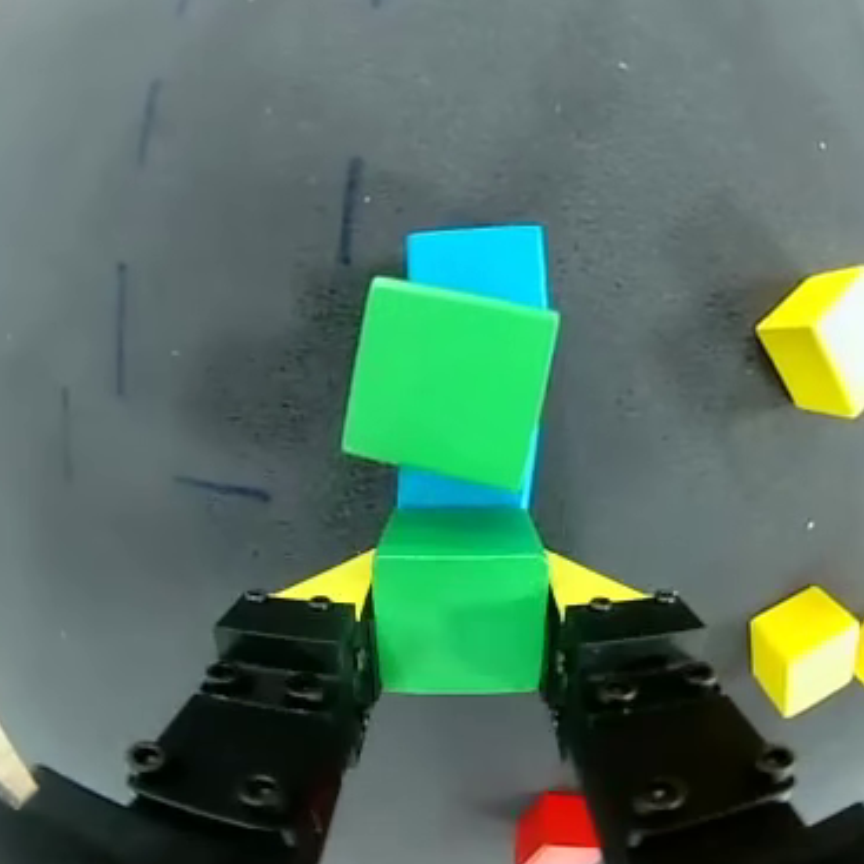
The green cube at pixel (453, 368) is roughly 3.0 centimeters across.
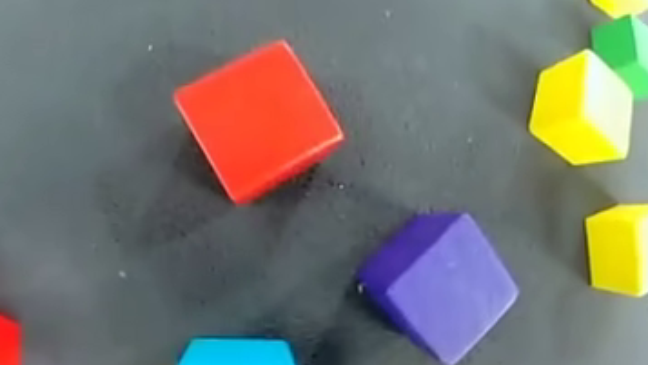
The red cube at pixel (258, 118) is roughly 3.0 centimeters across.
